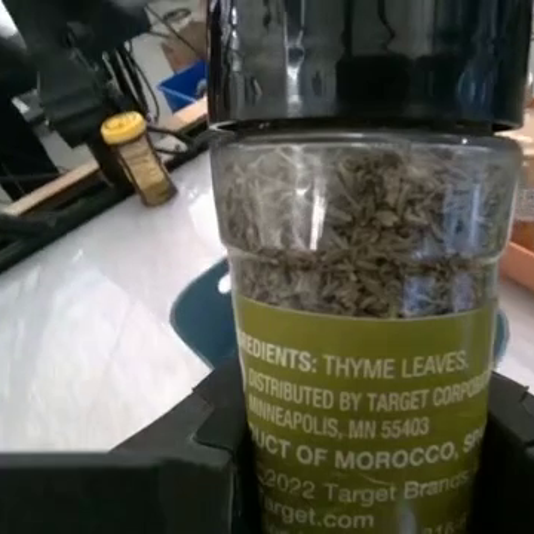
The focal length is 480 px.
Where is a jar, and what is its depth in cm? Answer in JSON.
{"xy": [125, 138], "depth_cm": 56.2}
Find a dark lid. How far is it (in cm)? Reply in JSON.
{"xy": [383, 60], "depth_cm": 5.5}
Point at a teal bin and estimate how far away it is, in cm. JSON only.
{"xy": [200, 313], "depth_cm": 36.9}
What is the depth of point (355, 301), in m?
0.06
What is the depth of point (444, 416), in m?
0.06
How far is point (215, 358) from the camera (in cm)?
38.4
